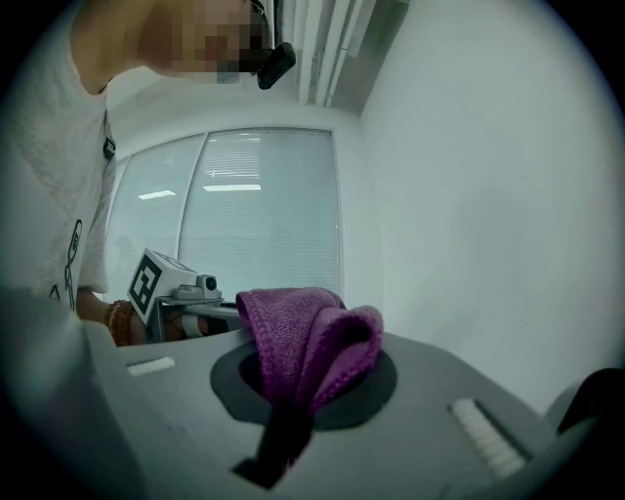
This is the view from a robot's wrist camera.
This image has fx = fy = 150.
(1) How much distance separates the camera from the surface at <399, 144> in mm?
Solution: 726
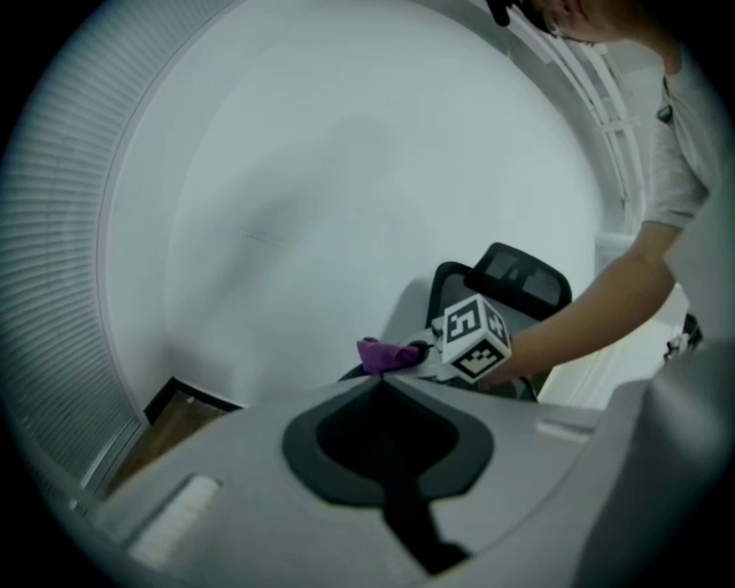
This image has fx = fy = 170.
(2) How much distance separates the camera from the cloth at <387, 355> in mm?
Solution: 287
